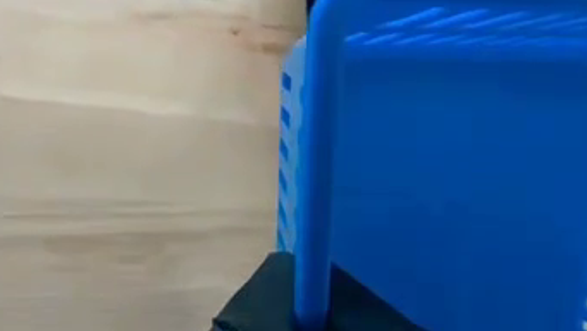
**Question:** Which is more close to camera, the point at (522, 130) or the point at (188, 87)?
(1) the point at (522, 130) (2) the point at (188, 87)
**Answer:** 1

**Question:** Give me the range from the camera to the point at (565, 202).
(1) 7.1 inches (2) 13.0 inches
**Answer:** 1

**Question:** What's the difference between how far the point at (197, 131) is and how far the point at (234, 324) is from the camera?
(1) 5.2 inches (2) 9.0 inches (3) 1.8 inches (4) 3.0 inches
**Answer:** 2

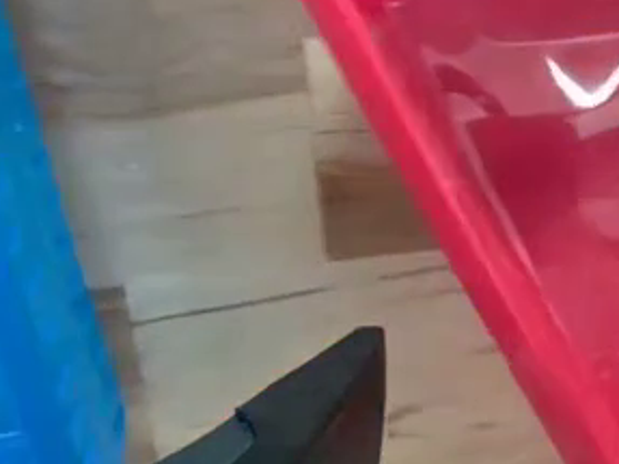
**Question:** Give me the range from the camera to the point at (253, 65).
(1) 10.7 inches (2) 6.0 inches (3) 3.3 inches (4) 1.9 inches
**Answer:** 2

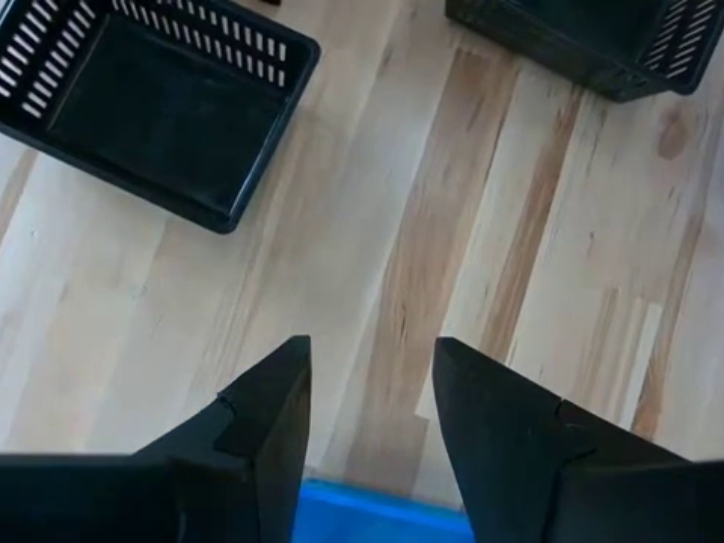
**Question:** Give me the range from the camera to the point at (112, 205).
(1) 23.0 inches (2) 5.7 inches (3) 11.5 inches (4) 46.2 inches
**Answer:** 3

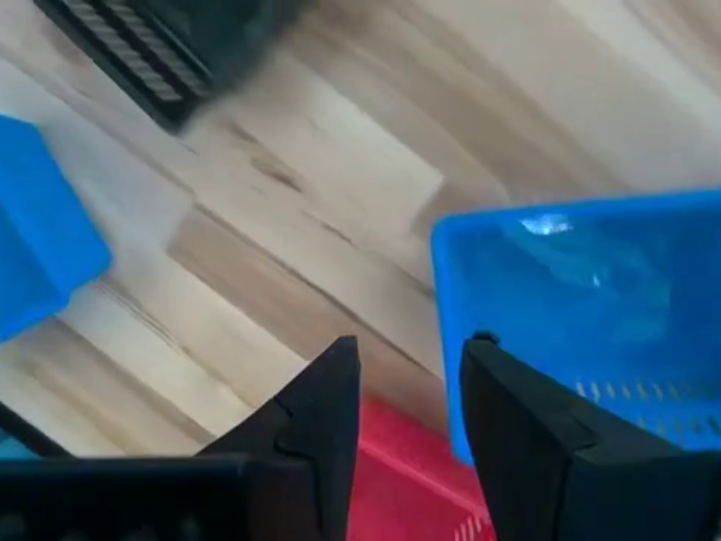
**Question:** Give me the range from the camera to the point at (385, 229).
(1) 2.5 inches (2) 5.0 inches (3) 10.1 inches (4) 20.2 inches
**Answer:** 3

